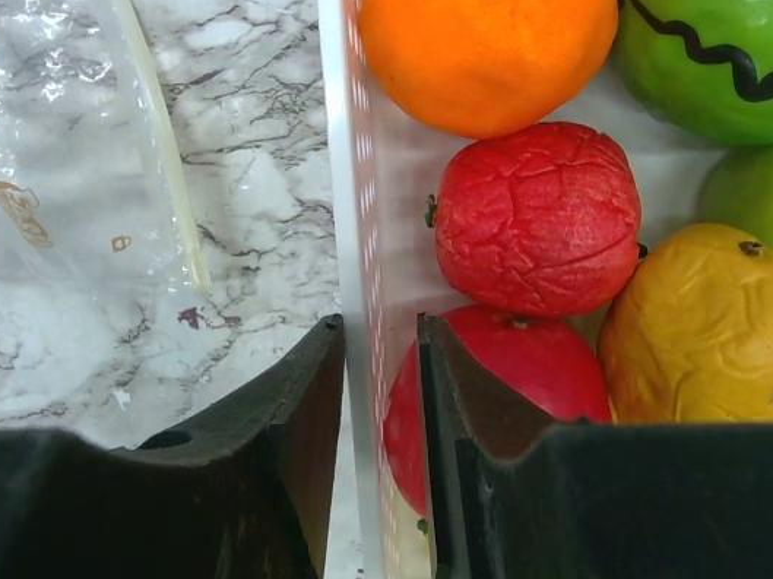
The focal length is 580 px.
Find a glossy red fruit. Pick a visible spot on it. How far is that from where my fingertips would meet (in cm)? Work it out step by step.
Where the fingertips would meet: at (383, 332), depth ≈ 14.9 cm
Glossy red fruit: at (539, 209), depth ≈ 16.5 cm
Forward = object depth - fingertip depth = 16.5 - 14.9 = 1.6 cm
Right of the fingertips ≈ 4.4 cm
Down from the fingertips ≈ -3.3 cm
Straight-line distance = √(forward² + right² + down²) = √(1.6² + 4.4² + (-3.3)²) = 5.7 cm
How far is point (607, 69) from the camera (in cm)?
21.2
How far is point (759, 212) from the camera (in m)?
0.179
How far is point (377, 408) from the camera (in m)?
0.170
